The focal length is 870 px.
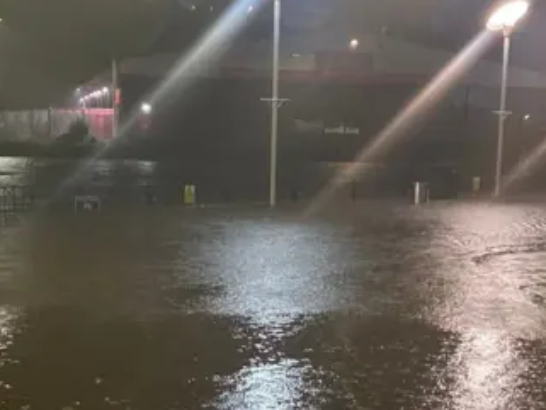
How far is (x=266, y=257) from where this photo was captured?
1226cm

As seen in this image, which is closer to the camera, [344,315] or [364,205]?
[344,315]

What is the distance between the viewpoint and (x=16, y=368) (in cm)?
656

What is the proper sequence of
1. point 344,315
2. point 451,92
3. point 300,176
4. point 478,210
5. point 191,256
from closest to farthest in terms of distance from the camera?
point 344,315
point 191,256
point 478,210
point 300,176
point 451,92

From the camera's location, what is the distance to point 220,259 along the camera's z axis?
1204cm

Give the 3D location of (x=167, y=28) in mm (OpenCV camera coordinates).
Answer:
(-4304, -7200, 35916)

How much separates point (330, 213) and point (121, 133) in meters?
16.3

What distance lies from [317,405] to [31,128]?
3116 cm

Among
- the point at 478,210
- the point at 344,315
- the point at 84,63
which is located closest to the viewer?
the point at 344,315

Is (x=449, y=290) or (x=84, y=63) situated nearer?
(x=449, y=290)

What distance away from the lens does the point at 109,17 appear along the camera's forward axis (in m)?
32.5

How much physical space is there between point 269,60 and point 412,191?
630 inches

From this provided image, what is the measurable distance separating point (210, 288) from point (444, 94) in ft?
104

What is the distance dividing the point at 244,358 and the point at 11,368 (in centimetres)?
181

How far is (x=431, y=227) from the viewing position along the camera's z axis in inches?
650

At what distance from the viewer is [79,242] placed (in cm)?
1358

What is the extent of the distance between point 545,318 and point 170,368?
406 cm

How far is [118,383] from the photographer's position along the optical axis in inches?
246

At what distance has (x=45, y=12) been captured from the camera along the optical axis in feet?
97.0

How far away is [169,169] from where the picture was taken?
25153 mm

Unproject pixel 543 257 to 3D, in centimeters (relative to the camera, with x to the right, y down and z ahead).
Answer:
(400, 78, 1298)

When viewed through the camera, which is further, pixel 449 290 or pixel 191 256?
pixel 191 256

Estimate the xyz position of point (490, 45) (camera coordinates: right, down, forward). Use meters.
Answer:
(10.59, -7.76, 43.07)
